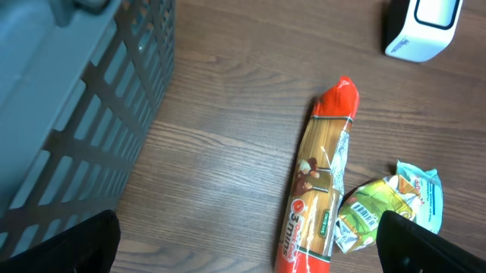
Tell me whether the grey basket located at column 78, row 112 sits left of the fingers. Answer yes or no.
yes
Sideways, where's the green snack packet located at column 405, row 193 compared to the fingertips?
right 220 millimeters
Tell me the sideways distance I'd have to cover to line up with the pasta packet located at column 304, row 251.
right 71 millimeters
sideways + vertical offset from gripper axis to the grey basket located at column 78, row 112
left 86 millimeters, then up 28 millimeters
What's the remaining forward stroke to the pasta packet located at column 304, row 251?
127 millimeters
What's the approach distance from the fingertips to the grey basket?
49 millimeters
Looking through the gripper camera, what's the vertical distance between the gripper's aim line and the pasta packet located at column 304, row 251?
down 172 millimeters
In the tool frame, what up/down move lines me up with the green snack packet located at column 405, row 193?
down 143 millimeters
